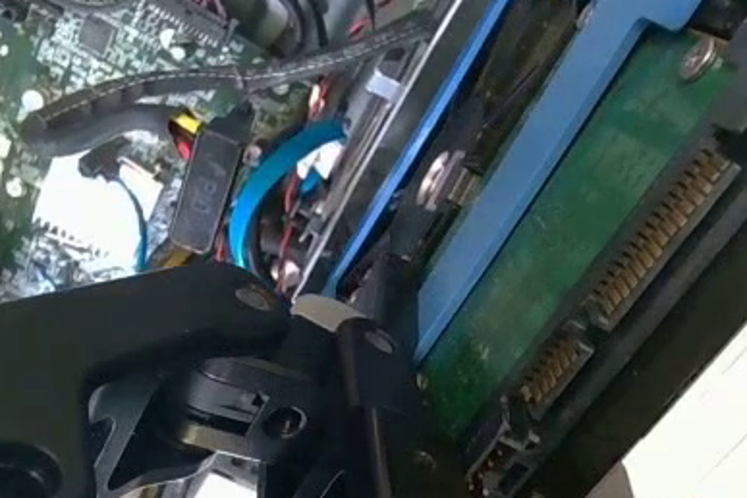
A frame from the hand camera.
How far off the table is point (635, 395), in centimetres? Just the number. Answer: 25
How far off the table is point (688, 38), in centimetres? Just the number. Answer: 22
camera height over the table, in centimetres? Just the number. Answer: 32
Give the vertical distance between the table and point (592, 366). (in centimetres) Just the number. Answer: 24
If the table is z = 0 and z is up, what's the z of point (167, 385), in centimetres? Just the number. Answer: 24
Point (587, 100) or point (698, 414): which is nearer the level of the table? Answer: point (698, 414)
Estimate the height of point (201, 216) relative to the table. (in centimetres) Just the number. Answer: 20
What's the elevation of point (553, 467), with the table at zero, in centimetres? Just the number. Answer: 24
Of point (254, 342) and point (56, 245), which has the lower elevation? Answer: point (56, 245)
